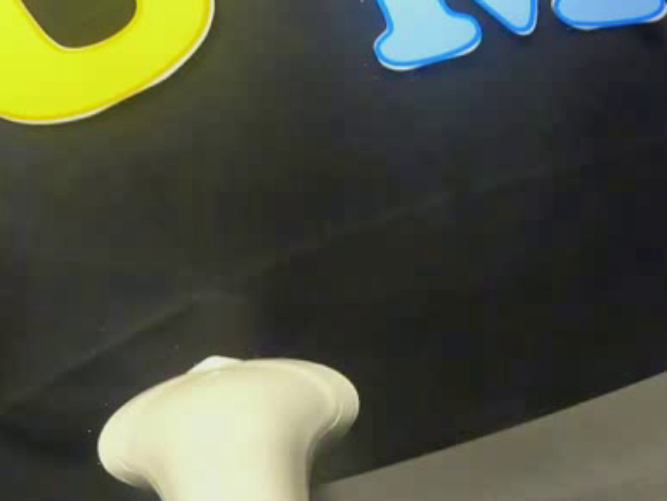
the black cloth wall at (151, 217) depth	60.6 cm.
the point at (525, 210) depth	67.0 cm.
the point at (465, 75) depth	58.8 cm.
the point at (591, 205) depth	67.8 cm.
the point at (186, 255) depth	63.1 cm.
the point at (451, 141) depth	62.5 cm.
